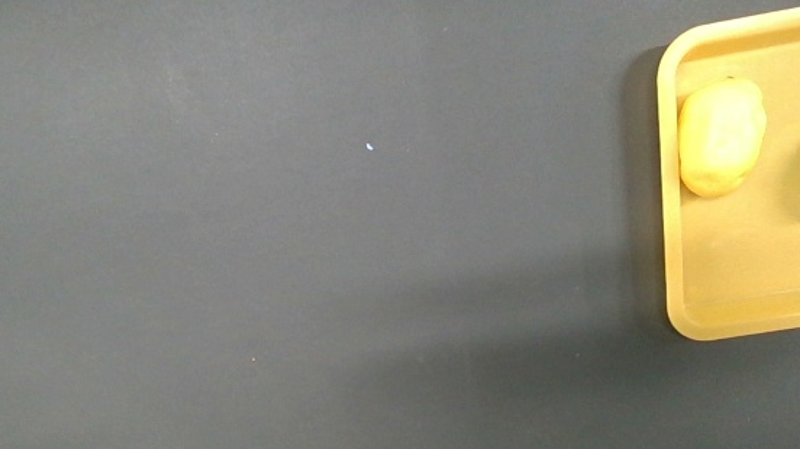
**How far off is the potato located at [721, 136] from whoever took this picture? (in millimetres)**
438 millimetres

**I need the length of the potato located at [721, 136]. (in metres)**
0.09 metres

